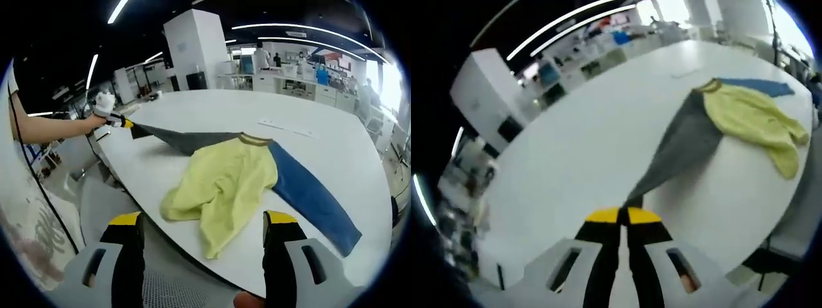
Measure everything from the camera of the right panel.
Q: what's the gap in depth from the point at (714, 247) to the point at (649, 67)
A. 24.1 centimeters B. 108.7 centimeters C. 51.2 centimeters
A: C
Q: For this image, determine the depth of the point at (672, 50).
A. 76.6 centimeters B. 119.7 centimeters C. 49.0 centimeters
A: A
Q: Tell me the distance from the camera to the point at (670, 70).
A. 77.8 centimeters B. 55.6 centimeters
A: B
